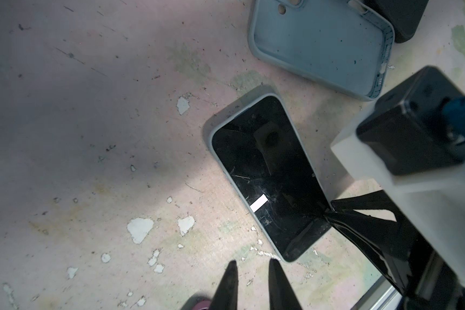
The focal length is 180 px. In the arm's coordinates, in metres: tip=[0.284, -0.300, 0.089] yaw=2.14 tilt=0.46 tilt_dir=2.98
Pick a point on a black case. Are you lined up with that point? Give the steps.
Black case: pixel (398, 10)
Spot straight below the gripper: (223, 211)
Offset right in the picture ≈ 0.181 m
Offset up in the picture ≈ 0.183 m
Picture right, in the arm's axes = (cos(yaw), sin(yaw)) = (cos(2.14), sin(2.14)) = (-0.539, 0.842)
Picture up, in the arm's axes = (-sin(yaw), cos(yaw)) = (-0.842, -0.539)
Move = offset right × picture right + offset up × picture up = 0.181 × (-0.539, 0.842) + 0.183 × (-0.842, -0.539) = (-0.252, 0.054) m
Goal = tip + move = (0.284, -0.300) + (-0.252, 0.054) = (0.032, -0.246) m
Distance to move = √((-0.252)² + 0.054²) = 0.258 m
Lined up (within 0.02 m)? 0.258 ≥ 0.02, so no
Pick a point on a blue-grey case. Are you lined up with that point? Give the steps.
Blue-grey case: pixel (317, 42)
Spot straight below the gripper: (223, 211)
Offset right in the picture ≈ 0.092 m
Offset up in the picture ≈ 0.148 m
Picture right, in the arm's axes = (cos(yaw), sin(yaw)) = (cos(2.14), sin(2.14)) = (-0.539, 0.842)
Picture up, in the arm's axes = (-sin(yaw), cos(yaw)) = (-0.842, -0.539)
Move = offset right × picture right + offset up × picture up = 0.092 × (-0.539, 0.842) + 0.148 × (-0.842, -0.539) = (-0.174, -0.002) m
Goal = tip + move = (0.284, -0.300) + (-0.174, -0.002) = (0.110, -0.302) m
Distance to move = √((-0.174)² + (-0.002)²) = 0.174 m
Lined up (within 0.02 m)? 0.174 ≥ 0.02, so no
